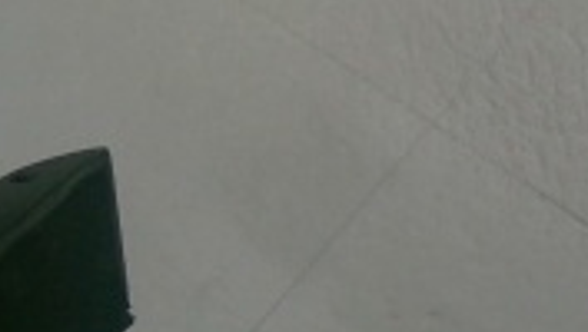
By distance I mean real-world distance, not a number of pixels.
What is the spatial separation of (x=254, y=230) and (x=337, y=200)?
0.024 m

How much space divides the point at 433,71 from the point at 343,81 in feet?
0.087

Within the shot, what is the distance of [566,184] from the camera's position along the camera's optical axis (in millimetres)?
184

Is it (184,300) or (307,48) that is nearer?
(184,300)

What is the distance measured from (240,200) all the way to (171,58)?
2.19 inches

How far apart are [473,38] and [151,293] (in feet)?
0.378

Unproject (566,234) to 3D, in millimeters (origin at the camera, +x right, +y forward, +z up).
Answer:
(70, 179, -18)

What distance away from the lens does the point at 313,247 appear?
19.3 cm

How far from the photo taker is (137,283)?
0.660ft

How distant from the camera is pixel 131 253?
20.6cm

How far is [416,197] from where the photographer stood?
19.2 centimetres

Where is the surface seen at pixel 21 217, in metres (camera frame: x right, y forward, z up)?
(-0.026, 0.076, -0.005)

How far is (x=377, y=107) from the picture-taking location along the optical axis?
207 mm

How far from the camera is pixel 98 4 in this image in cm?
24.7

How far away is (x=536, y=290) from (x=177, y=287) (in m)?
0.093

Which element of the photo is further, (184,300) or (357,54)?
(357,54)

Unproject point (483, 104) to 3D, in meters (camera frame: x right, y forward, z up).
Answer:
(0.054, 0.200, 0.017)

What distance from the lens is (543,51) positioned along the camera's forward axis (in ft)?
0.663

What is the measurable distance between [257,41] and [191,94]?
0.085ft

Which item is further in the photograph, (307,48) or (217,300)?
(307,48)

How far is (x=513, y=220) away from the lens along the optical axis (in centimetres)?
18.3
